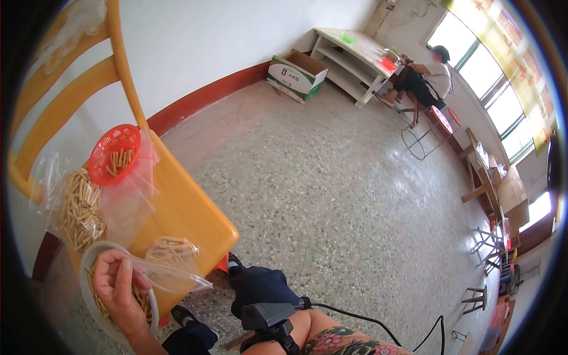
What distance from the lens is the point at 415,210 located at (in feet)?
3.463

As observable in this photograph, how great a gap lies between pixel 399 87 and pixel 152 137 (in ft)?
6.740

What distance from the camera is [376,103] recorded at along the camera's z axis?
58.86 inches

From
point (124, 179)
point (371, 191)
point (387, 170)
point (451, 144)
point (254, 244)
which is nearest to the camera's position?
point (124, 179)

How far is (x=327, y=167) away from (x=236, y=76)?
76.4 cm

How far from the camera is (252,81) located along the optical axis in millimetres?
1098

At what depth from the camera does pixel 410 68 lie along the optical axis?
1295mm

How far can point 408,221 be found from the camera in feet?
3.229

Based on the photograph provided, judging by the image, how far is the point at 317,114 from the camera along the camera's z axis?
3.846ft

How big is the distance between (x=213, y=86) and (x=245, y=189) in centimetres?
61.4

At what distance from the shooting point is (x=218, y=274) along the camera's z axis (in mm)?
589

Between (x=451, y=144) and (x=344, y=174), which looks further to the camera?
(x=451, y=144)

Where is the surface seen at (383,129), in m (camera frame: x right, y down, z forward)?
(0.822, -0.391, 1.339)

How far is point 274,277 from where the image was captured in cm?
33.0

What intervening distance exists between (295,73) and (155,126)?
0.878m

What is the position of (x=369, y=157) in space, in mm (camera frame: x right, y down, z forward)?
(555, -121, 1121)

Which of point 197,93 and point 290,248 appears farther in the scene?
point 197,93

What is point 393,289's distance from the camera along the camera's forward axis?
0.754m

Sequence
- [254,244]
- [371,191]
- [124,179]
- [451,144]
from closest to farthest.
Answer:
1. [124,179]
2. [254,244]
3. [371,191]
4. [451,144]

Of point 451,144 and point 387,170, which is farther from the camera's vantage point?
point 451,144

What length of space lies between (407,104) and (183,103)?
7.489ft

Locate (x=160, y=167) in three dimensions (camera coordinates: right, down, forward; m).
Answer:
(-0.269, -0.018, 0.324)

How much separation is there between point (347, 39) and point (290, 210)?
1.363 meters
